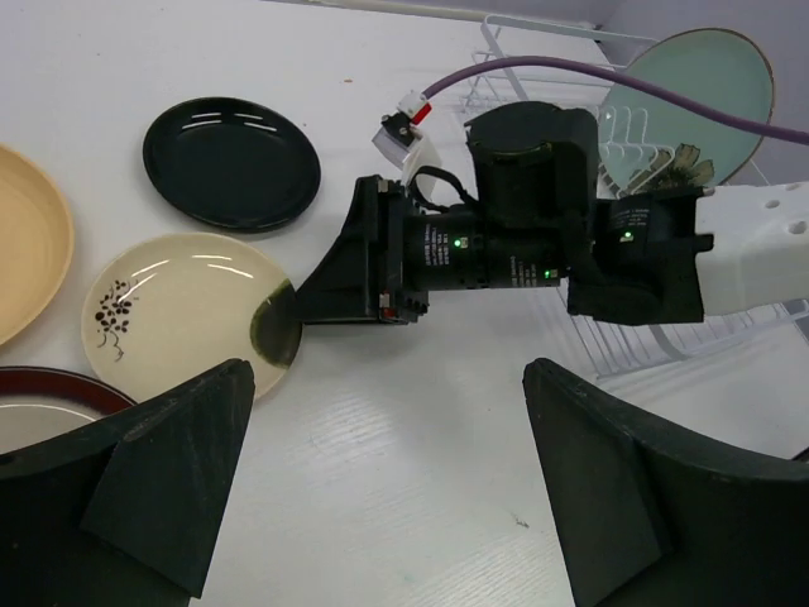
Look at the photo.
**To end up at the black plate seen at <229, 161>, should the rack seen at <616, 348> be nudged left or right?**
Left.

**If someone slid the rack seen at <616, 348> over to the teal plate seen at <714, 68>, would it travel up or down in the frame?**
Up.

**From the black plate seen at <229, 161>, which vertical direction in the image leads to the teal plate seen at <714, 68>? Say up or down.**
Up.

**Given a 30 cm finger opening, is the black plate seen at <229, 161> narrow enough?**
Yes.

**which direction does the teal plate seen at <714, 68> have to move sideways to be centered in the pic?**
Left.

